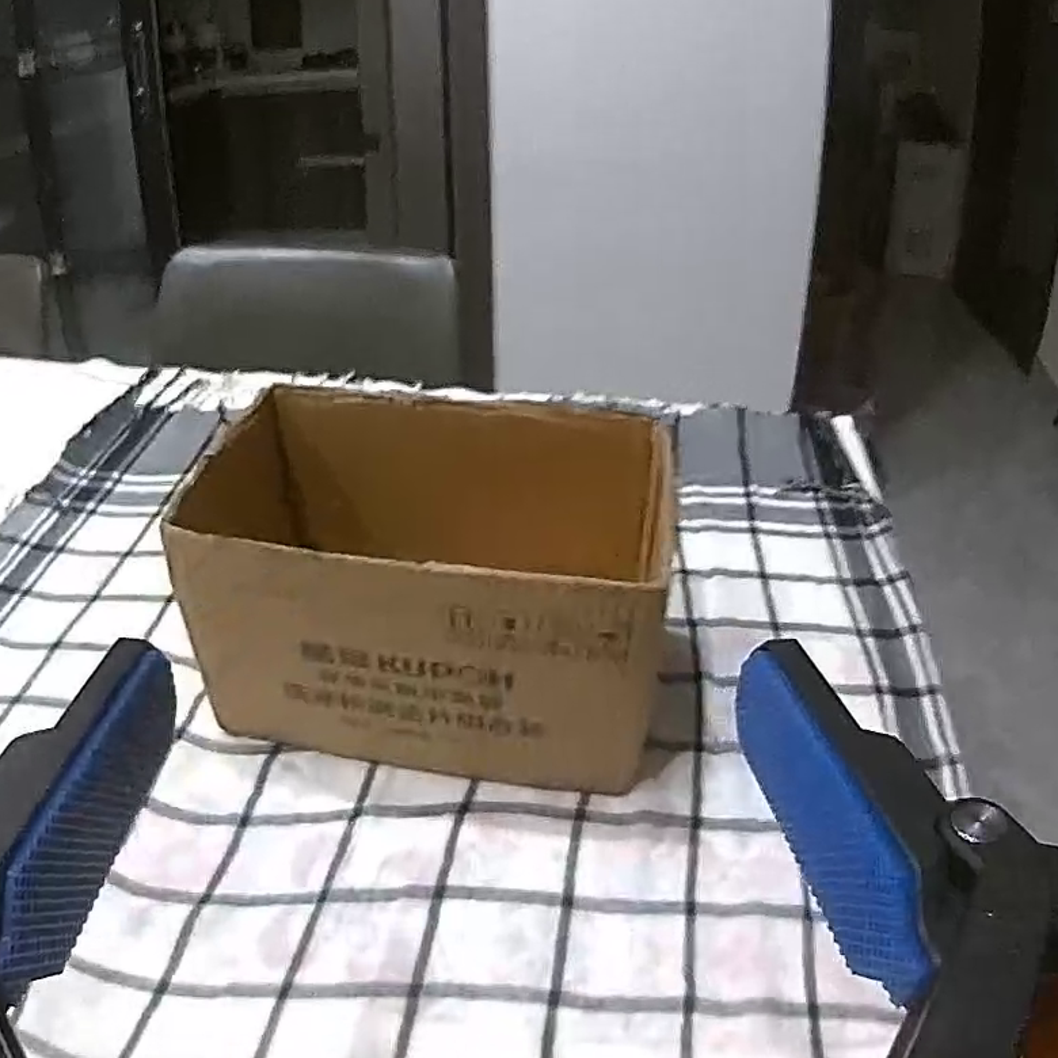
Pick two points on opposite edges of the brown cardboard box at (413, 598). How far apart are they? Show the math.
Physical size ≈ 20.0 cm
Edges: (396, 763), (434, 398)
Apparent size = √((434 − 396)² + (763 − 398)²) = 367 px
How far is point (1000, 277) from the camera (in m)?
2.665
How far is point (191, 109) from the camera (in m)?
3.356
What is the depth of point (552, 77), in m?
1.362
